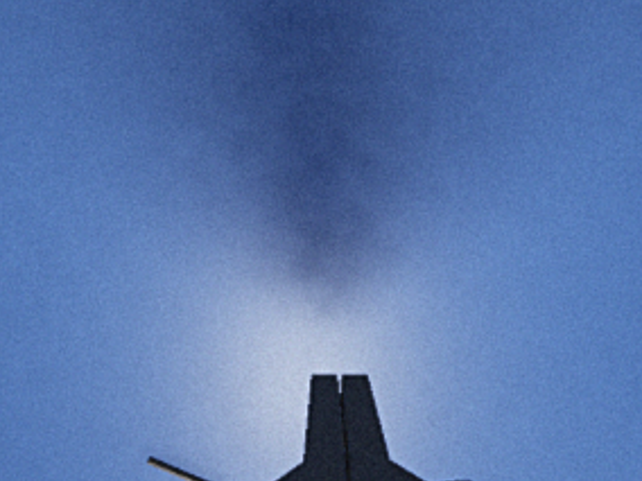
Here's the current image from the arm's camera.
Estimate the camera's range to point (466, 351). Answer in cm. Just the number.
14.9
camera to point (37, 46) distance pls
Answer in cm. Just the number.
10.4
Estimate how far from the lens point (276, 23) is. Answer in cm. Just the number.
10.8
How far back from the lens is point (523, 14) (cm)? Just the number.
10.9
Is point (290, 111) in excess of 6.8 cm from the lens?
Yes.
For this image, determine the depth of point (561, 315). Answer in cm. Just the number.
14.6
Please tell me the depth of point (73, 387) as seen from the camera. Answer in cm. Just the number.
14.7
